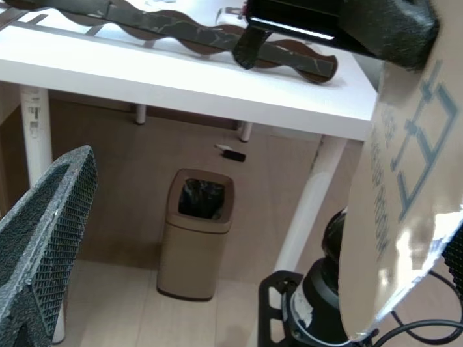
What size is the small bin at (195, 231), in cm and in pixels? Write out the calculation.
Real size ≈ 34.8 cm
Edges: (186, 299), (204, 171)
Apparent size = √((204 − 186)² + (299 − 171)²) = 129 px
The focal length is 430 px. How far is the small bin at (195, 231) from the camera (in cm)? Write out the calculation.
Distance = focal length × real size ÷ apparent size = 430 × 34.8 ÷ 129 = 116.0 cm
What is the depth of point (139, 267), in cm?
120.0
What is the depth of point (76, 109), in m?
1.78
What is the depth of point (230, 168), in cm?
169.2
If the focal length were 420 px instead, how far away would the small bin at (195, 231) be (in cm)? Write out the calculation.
Distance = focal length × real size ÷ apparent size = 420 × 34.8 ÷ 129 = 113.3 cm
